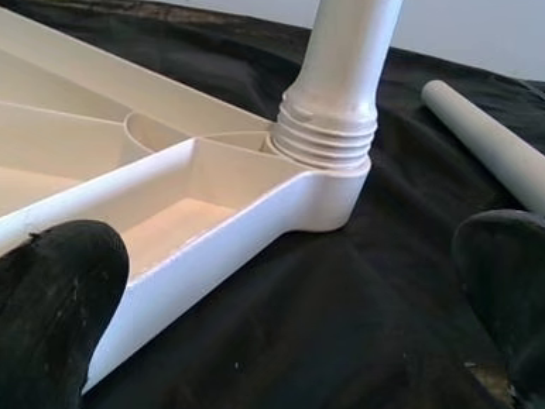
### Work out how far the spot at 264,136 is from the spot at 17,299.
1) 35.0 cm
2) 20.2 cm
2

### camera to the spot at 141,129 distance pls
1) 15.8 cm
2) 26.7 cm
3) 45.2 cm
2

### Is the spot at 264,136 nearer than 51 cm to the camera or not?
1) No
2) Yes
2

